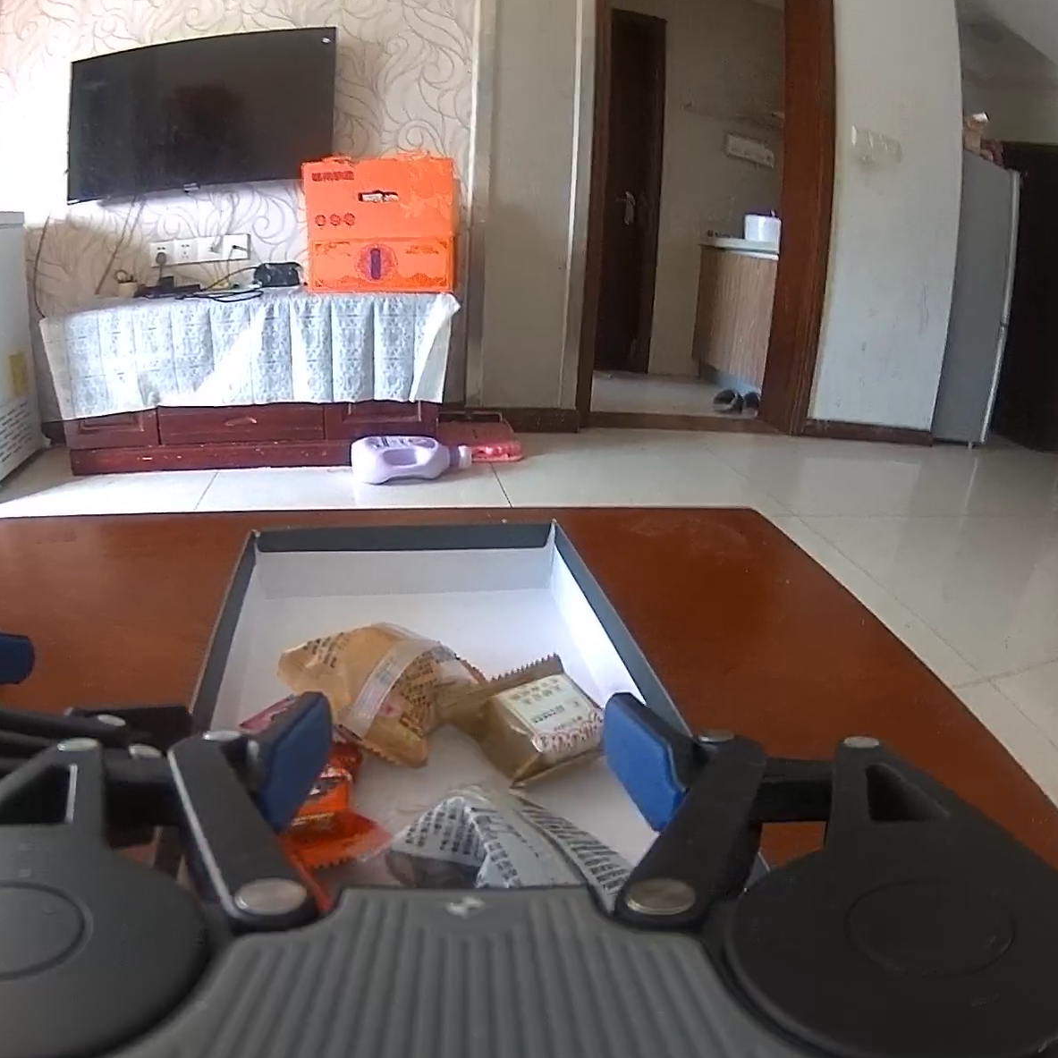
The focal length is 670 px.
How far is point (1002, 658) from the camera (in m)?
1.101
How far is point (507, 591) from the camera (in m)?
0.381
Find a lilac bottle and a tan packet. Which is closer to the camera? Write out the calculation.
Lilac bottle: pixel (379, 460), depth ≈ 178.5 cm
Tan packet: pixel (385, 681), depth ≈ 23.8 cm
Depths: 23.8 < 178.5
Closer: tan packet
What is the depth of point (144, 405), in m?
1.799
